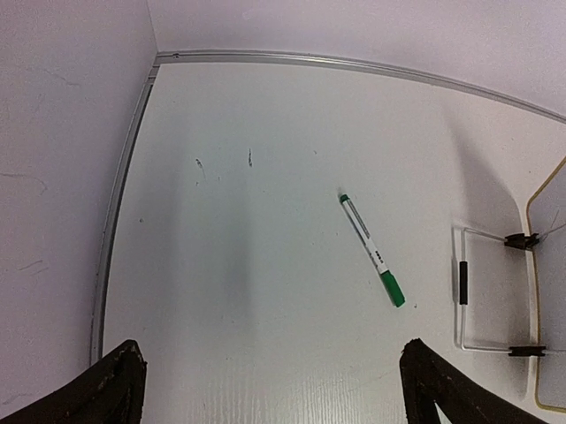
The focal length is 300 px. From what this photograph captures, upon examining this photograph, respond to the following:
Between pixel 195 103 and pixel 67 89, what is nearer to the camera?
pixel 67 89

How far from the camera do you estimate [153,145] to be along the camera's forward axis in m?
0.366

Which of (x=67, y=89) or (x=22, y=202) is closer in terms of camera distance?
(x=22, y=202)

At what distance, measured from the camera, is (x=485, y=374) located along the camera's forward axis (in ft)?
0.878

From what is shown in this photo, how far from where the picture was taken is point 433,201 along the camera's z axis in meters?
0.361

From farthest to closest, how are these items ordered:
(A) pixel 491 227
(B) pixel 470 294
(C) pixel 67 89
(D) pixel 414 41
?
(D) pixel 414 41 → (A) pixel 491 227 → (B) pixel 470 294 → (C) pixel 67 89

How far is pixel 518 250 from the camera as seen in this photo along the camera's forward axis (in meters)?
0.341

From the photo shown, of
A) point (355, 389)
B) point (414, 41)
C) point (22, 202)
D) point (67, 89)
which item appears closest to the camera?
point (22, 202)

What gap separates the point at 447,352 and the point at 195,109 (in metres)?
0.448

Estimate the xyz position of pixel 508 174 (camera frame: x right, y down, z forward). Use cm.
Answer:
(39.0, -5.4, 39.8)

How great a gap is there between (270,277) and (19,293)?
0.239 meters

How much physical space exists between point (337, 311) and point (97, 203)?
0.291m

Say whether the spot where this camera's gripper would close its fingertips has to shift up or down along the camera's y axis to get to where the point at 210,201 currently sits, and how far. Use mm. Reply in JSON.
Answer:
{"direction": "up", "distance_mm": 57}

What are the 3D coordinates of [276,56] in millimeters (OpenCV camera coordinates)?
(2, -257, 475)

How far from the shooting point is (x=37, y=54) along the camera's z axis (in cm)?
17.2

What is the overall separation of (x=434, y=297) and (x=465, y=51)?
0.471 metres

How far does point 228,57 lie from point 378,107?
0.848 feet

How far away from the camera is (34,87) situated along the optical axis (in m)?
0.177

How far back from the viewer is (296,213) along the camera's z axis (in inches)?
13.37

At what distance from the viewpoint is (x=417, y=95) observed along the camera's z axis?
449mm

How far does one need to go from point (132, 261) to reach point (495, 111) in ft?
2.166

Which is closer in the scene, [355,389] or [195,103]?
[355,389]

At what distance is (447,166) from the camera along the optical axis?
389 millimetres

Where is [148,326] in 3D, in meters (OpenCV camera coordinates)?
(-0.131, 0.123, 0.274)

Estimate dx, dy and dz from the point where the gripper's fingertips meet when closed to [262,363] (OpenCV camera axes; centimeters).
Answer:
(-1.3, 10.3, 17.5)

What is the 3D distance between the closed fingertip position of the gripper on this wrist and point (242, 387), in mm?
208

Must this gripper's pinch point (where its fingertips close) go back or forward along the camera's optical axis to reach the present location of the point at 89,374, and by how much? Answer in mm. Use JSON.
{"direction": "back", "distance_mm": 29}
